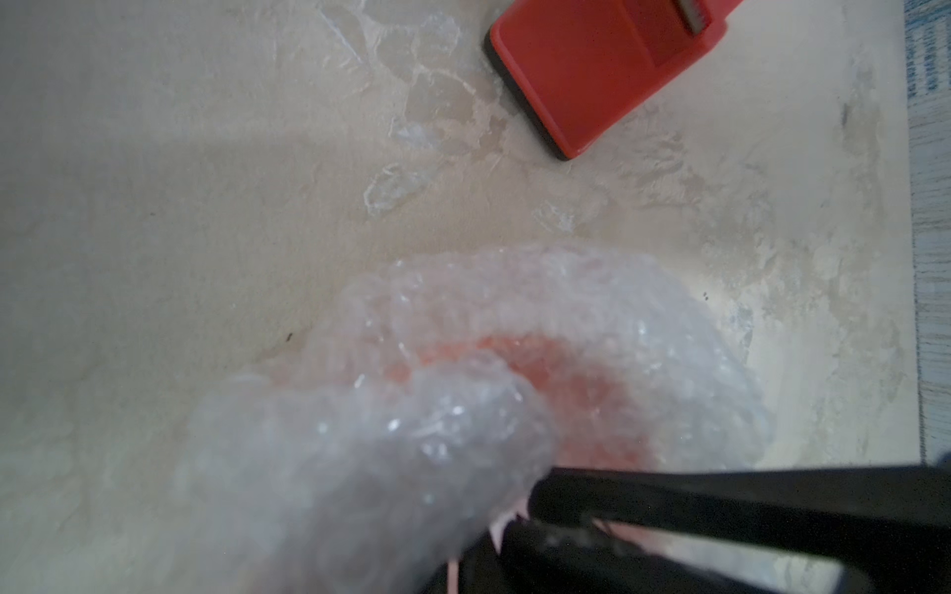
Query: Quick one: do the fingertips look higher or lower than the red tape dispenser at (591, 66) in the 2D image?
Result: lower
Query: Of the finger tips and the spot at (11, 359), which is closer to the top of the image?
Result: the spot at (11, 359)
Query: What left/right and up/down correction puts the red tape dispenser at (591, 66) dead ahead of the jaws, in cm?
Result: 5.1 centimetres to the right, 10.2 centimetres up
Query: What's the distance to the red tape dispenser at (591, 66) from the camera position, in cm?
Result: 12.9 centimetres
